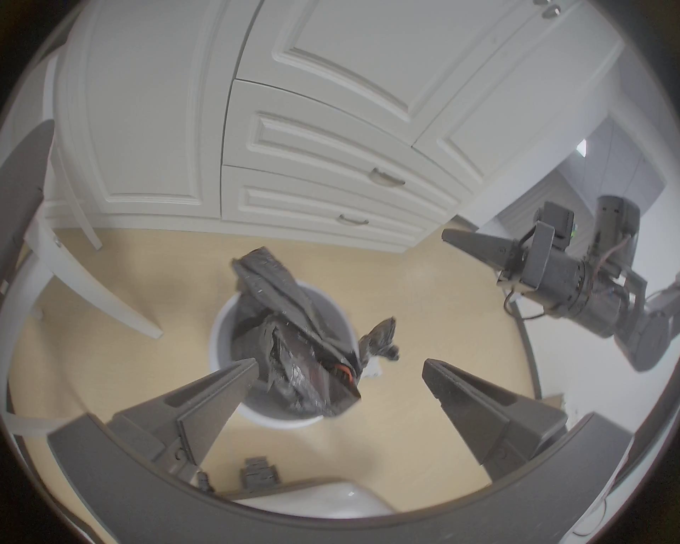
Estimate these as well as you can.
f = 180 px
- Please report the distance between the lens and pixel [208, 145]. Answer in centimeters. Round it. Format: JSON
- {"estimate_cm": 27}
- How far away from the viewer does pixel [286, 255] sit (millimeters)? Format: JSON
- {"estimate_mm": 604}
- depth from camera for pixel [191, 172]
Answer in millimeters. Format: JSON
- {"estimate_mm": 308}
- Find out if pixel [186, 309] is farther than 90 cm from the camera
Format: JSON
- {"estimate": false}
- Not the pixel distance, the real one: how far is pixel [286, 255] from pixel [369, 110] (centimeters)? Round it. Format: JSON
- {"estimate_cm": 48}
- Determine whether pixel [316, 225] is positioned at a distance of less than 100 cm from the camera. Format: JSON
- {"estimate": true}
